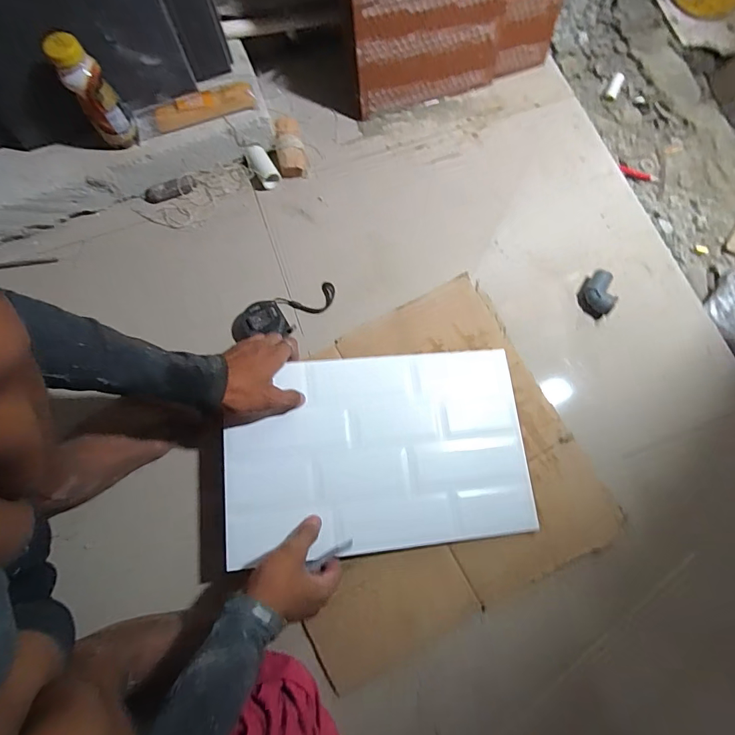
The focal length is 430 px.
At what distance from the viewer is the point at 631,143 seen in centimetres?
83.3

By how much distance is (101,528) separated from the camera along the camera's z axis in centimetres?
59.9

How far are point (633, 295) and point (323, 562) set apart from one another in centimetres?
60.7

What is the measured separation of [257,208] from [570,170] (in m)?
0.543

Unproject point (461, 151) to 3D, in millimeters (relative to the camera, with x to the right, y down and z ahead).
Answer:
(167, -384, 767)

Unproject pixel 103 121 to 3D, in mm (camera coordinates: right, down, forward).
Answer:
(-376, -351, 615)

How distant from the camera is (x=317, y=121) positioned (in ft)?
2.557

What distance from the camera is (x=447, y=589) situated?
1.858ft

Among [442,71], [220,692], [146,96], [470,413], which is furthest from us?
[442,71]

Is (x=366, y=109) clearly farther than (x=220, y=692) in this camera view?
Yes

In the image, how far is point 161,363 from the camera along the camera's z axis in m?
0.462

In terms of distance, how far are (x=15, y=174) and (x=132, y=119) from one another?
0.189 m

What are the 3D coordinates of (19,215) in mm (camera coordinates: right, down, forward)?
(-534, -234, 662)

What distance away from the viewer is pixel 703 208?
0.773 meters

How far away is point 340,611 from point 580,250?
64.0cm

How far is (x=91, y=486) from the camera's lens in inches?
21.47

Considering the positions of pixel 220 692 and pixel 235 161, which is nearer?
pixel 220 692

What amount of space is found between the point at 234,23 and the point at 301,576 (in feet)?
2.794

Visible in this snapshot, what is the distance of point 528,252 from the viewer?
0.699 meters

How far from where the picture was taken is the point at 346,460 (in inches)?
22.57

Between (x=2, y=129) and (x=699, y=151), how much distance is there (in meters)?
1.165

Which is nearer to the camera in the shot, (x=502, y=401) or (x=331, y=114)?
(x=502, y=401)

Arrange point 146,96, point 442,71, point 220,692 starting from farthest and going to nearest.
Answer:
point 442,71
point 146,96
point 220,692
